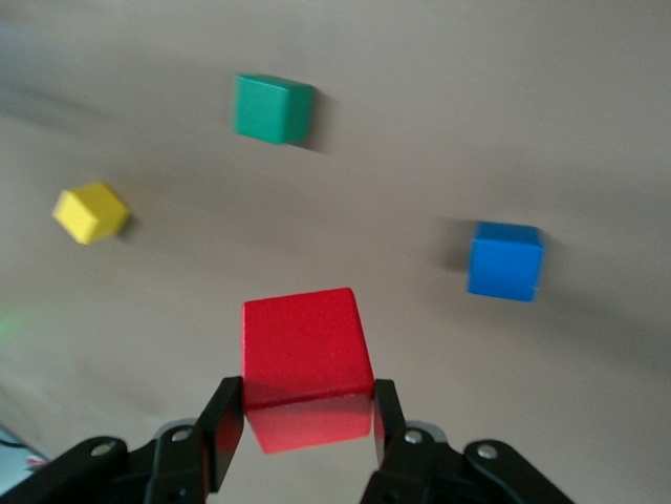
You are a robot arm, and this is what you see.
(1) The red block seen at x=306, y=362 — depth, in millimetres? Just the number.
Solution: 156
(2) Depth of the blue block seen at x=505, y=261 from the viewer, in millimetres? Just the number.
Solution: 314
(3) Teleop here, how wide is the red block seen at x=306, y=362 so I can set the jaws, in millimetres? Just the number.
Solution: 48
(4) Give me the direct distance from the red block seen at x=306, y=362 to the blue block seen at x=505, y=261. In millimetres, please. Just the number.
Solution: 215
